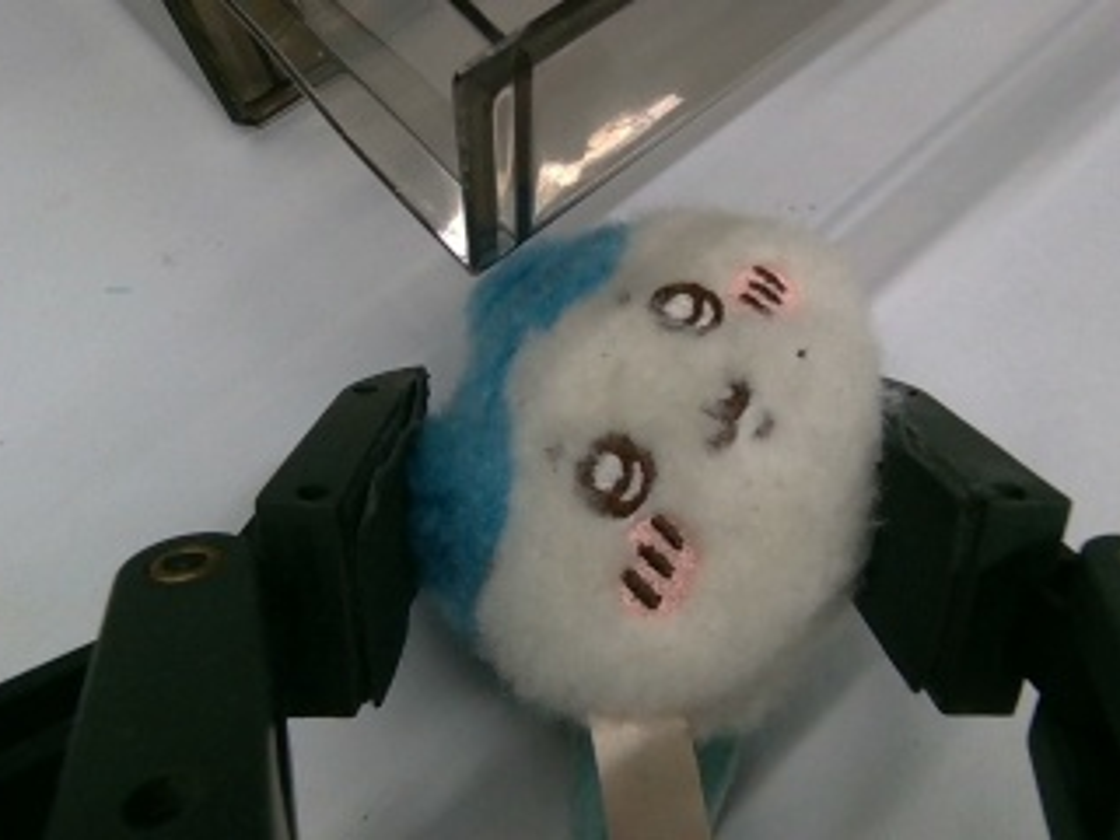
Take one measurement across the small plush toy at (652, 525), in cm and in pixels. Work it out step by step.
Physical size ≈ 4.6 cm
Edge pixels: (414, 525), (866, 525)
Size in pixels = 866 − 414 = 452 px
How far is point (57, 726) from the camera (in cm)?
6.4
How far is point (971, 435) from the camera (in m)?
0.080
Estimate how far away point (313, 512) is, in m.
0.068
